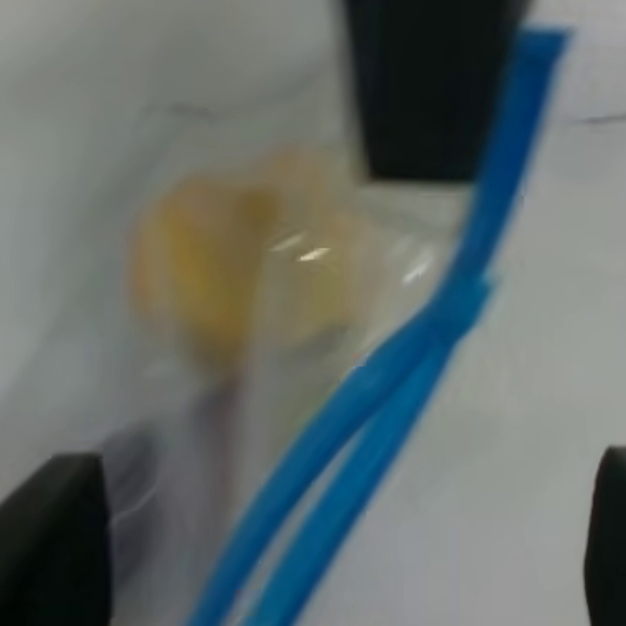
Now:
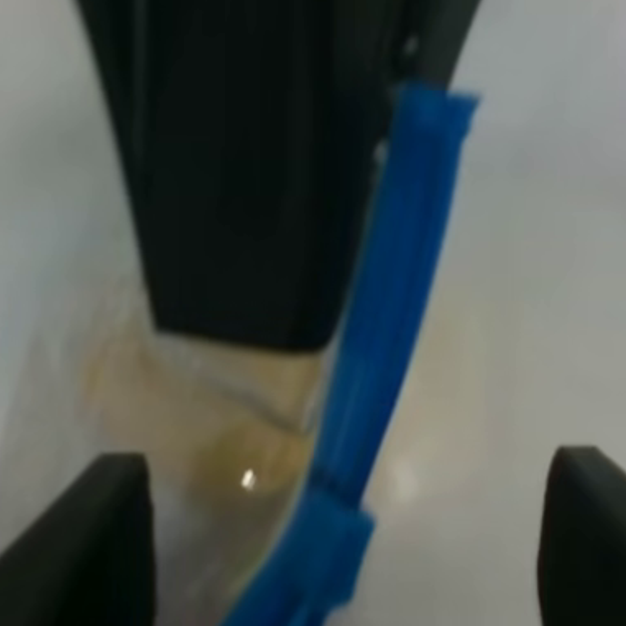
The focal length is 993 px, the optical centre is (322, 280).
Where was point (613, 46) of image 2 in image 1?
out of view
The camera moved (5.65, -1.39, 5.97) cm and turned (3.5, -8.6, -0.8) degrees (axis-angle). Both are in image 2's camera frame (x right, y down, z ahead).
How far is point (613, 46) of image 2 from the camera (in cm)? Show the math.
Match in image 1: out of view, so can't triangulate
Estimated depth ≈ 33.6 cm
